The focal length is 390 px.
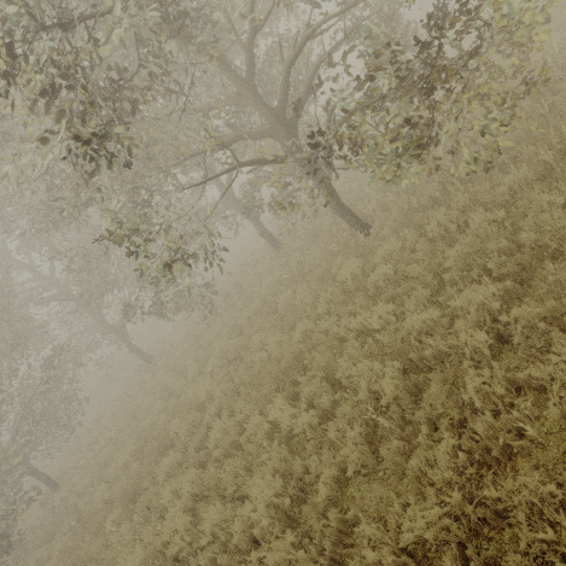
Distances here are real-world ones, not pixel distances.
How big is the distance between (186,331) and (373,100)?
1472 centimetres

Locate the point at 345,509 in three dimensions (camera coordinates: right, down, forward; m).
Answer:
(0.79, 2.76, 4.70)

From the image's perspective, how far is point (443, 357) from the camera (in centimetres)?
503

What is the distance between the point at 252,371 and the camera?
363 inches

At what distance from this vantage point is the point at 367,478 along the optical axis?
15.6 feet

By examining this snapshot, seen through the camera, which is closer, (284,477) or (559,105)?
(284,477)

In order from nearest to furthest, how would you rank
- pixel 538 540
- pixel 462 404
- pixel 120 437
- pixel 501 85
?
pixel 538 540, pixel 462 404, pixel 501 85, pixel 120 437

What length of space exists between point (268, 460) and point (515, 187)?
236 inches

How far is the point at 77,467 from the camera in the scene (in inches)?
625

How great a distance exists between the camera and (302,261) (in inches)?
485

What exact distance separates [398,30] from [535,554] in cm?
1088

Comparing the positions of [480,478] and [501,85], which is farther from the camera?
[501,85]

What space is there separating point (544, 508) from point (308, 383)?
4504 mm

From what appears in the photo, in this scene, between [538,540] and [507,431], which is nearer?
[538,540]

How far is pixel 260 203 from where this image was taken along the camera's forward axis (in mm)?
12765

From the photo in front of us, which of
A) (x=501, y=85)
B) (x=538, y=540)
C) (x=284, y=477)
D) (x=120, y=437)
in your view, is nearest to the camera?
(x=538, y=540)

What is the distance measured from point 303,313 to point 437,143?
15.5 feet

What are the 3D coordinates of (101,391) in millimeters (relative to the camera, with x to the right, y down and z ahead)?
(-11122, 6745, 25288)

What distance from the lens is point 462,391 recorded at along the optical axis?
394 centimetres

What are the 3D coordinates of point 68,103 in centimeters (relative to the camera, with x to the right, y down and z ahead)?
(-277, -235, 528)

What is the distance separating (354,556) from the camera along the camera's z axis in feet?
13.4

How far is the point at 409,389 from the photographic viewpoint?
194 inches

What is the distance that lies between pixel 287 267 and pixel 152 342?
56.8 ft
